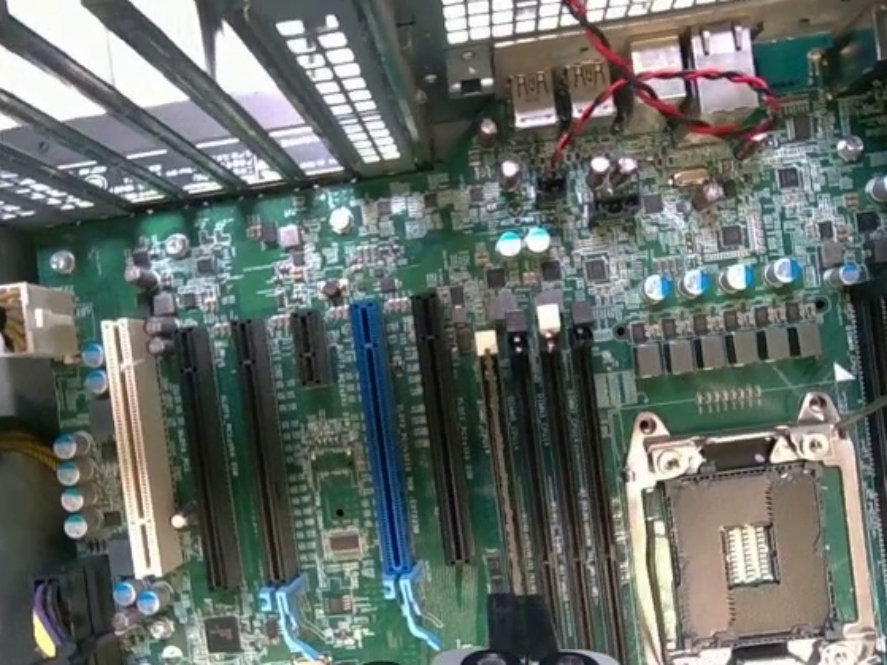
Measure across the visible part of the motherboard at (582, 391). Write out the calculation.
Actual size ≈ 28.1 cm
Endpoints: (58, 392), (880, 391)
Size in the image = sqrt((880 - 58)^2 + (392 - 391)^2) = 822 px
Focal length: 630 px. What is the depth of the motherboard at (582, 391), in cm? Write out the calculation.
Depth = focal length * actual size / size in the image = 630 * 28.1 / 822 = 21.5 cm
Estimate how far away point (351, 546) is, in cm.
21.6
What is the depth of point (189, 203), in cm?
21.7
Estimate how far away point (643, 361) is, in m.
0.205
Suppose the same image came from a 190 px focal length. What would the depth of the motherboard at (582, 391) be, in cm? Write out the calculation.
Depth = focal length * actual size / size in the image = 190 * 28.1 / 822 = 6.5 cm
